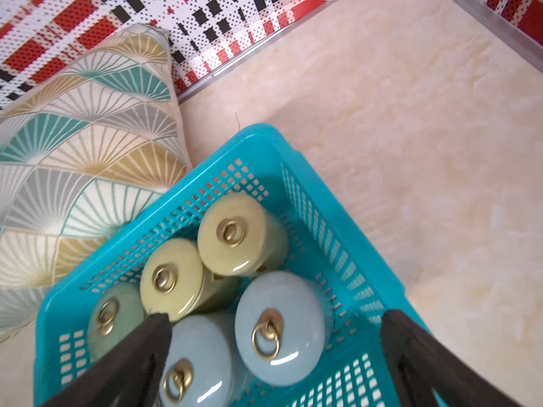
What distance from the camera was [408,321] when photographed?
8.4 centimetres

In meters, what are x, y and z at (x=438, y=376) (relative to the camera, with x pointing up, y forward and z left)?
(-0.046, 0.066, -0.048)

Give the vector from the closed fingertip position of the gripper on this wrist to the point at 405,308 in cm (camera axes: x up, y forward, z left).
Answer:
(-1.6, 5.8, -8.9)

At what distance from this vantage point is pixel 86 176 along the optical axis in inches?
10.19

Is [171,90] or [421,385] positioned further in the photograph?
[171,90]

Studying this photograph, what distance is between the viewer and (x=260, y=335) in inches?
7.34

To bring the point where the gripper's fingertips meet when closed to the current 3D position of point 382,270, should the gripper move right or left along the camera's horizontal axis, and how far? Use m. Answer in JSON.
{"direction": "right", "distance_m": 0.080}

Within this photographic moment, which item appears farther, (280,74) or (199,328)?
(280,74)

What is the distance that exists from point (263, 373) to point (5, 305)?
0.337m

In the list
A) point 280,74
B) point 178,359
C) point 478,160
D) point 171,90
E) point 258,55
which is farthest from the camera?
point 258,55

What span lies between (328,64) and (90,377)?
43.7 cm

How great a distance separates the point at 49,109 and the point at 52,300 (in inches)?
9.44

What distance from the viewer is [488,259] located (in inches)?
9.09

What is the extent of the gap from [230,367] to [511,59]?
46.4 cm

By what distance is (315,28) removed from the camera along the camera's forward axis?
424 millimetres

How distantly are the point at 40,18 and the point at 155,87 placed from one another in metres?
0.198

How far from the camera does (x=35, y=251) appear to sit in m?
0.259

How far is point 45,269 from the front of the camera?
0.266 m

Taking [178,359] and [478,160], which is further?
[478,160]

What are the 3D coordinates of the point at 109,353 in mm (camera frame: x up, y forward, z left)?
(-43, 70, 50)

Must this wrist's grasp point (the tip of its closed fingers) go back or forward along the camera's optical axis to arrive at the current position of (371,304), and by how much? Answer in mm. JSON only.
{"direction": "forward", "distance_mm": 97}

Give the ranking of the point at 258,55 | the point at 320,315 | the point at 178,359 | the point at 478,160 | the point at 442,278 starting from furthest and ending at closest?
1. the point at 258,55
2. the point at 478,160
3. the point at 442,278
4. the point at 178,359
5. the point at 320,315

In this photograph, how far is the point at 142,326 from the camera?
0.267 feet

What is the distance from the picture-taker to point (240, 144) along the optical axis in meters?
0.245

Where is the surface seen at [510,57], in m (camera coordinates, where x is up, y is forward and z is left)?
(0.173, 0.286, -0.304)

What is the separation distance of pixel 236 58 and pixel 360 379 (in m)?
0.535

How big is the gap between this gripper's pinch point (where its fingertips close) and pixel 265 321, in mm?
100
